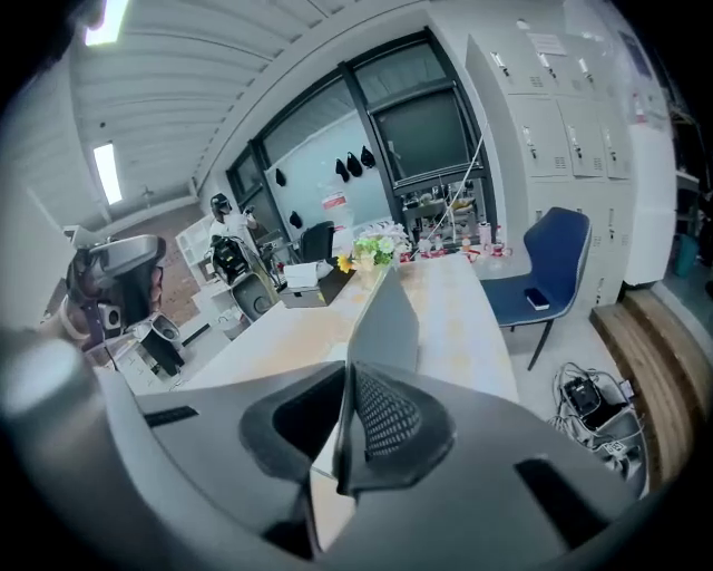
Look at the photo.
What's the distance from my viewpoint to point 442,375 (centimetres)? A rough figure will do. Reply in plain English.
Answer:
The camera is separated from point 442,375 by 21 cm.
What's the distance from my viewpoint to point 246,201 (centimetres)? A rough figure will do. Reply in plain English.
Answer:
The camera is separated from point 246,201 by 257 cm.
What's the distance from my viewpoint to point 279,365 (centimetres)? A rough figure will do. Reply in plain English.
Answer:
The camera is separated from point 279,365 by 34 cm.
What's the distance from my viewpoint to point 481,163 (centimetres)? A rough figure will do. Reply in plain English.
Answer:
The camera is separated from point 481,163 by 106 cm.
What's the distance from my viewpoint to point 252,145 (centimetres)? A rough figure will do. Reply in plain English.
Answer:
The camera is separated from point 252,145 by 192 cm.
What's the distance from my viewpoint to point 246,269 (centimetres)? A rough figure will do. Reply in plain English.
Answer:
The camera is separated from point 246,269 by 137 cm.
